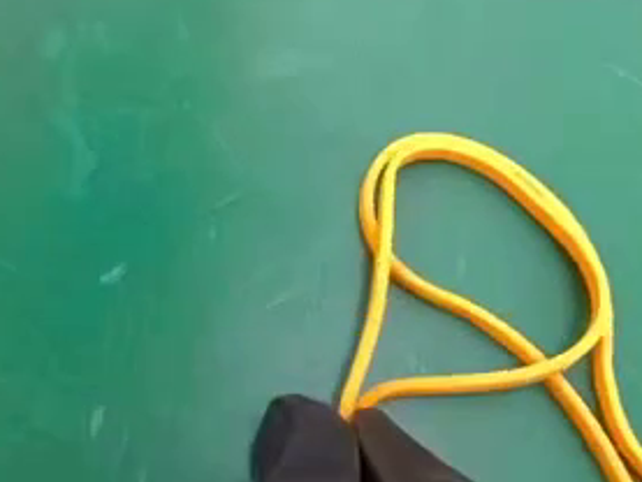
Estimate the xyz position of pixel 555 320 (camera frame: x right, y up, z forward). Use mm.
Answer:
(36, -13, 119)

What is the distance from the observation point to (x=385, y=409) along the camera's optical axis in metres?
0.105

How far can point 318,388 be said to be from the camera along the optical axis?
0.344 ft

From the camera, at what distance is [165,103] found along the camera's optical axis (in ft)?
0.411

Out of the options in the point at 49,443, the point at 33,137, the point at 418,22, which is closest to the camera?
the point at 49,443

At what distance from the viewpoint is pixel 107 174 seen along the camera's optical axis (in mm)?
118

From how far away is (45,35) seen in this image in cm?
12.7

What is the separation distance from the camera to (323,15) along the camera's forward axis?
13.9 cm

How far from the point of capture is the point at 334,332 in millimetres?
110

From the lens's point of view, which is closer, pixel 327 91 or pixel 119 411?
pixel 119 411

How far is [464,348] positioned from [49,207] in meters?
0.066

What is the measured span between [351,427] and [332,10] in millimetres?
78

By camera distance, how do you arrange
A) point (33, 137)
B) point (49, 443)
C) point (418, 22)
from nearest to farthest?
point (49, 443), point (33, 137), point (418, 22)

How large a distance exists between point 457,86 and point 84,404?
0.083m

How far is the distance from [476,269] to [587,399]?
0.026m

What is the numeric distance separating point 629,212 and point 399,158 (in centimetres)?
4.0

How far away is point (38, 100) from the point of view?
121 millimetres

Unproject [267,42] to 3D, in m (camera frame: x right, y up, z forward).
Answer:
(-0.009, 0.034, 0.134)

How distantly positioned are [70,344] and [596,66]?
106 mm

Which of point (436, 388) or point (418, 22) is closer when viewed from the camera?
point (436, 388)

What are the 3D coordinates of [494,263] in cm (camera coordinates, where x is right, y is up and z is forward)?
(2.8, -0.4, 12.2)

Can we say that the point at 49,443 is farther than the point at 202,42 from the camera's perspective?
No

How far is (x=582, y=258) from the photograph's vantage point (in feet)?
0.405
